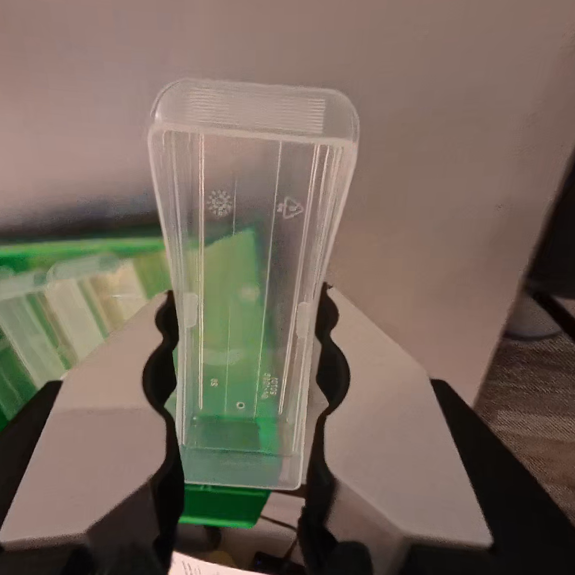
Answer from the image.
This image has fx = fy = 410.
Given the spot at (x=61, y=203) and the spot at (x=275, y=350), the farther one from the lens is the spot at (x=61, y=203).
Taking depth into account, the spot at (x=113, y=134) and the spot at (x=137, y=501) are 27.9 cm apart.
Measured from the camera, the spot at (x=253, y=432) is 15.8 cm away.
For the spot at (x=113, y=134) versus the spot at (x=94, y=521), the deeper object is the spot at (x=113, y=134).
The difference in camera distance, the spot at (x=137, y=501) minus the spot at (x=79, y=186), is -23.7 cm.
